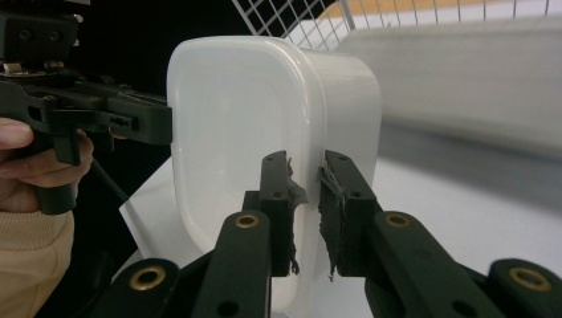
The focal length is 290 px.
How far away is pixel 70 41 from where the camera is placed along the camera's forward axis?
0.218 meters

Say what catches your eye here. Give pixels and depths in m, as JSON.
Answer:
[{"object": "box", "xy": [232, 119], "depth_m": 0.143}]

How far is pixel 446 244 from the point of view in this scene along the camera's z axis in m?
0.212

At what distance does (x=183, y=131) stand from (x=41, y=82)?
0.108m

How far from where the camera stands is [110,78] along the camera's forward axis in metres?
0.223

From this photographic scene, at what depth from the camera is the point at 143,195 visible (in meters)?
0.460

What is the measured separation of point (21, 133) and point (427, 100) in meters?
0.324

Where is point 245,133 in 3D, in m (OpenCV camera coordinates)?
(-0.017, -0.012, 0.139)

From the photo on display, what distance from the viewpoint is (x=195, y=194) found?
0.186 metres

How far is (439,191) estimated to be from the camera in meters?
0.238

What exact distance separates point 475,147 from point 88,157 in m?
0.323

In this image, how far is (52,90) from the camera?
0.180 m

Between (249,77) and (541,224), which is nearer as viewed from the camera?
(249,77)

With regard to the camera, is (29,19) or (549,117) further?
(549,117)

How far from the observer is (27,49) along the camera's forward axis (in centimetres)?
19.8

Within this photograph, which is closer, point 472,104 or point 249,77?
point 249,77

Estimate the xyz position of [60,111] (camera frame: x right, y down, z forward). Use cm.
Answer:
(-12.3, -2.6, 15.9)

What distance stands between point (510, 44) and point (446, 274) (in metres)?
0.321
